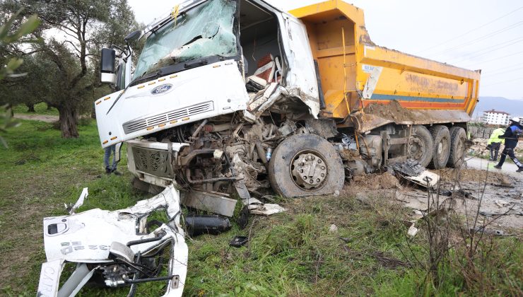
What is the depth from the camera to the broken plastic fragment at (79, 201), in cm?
332.6
